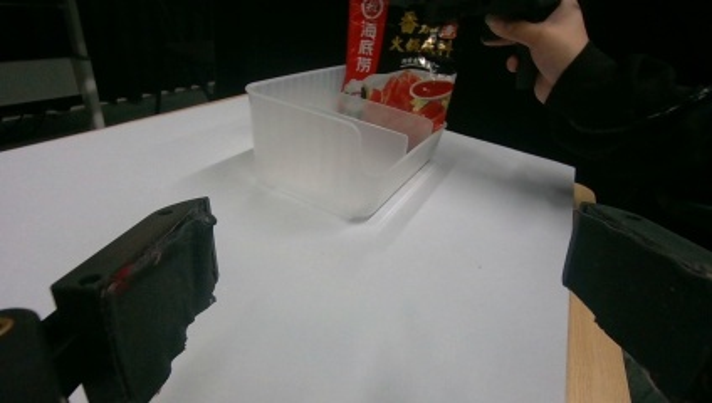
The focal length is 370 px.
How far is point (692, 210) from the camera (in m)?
0.38
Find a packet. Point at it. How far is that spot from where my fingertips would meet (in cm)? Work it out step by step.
Where the fingertips would meet: at (387, 226), depth ≈ 11.4 cm
Packet: at (402, 73), depth ≈ 44.0 cm
Forward = object depth - fingertip depth = 44.0 - 11.4 = 32.6 cm
Right of the fingertips ≈ 4.6 cm
Down from the fingertips ≈ -16.3 cm
Total distance = √(forward² + right² + down²) = √(32.6² + 4.6² + (-16.3)²) = 36.7 cm
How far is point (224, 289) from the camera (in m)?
0.24
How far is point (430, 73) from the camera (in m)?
0.43
